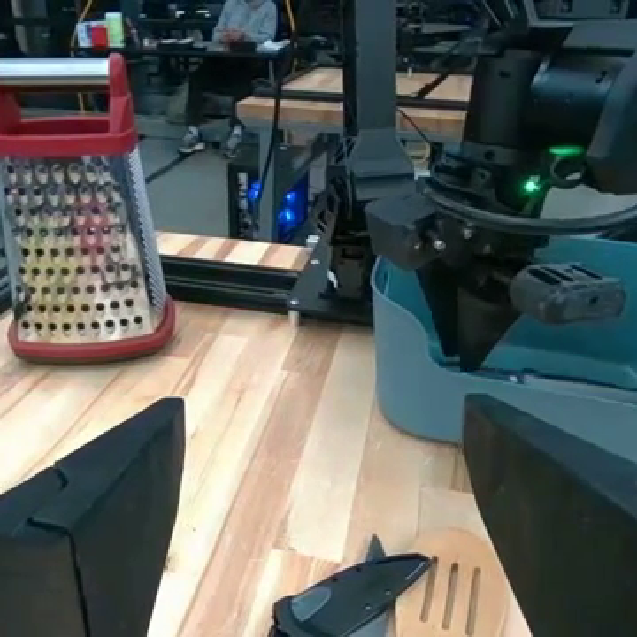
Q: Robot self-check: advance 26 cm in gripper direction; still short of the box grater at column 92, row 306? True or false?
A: true
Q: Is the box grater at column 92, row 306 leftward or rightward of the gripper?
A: I'd say left.
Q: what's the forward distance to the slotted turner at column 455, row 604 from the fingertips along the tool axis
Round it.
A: 6 in more.
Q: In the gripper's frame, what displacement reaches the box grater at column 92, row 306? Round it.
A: Move 7 in left, 4 in down and 15 in forward.
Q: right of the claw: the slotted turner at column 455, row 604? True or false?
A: true
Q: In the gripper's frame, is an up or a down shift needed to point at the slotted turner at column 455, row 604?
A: You'd move down.
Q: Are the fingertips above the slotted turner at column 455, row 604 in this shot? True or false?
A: True.
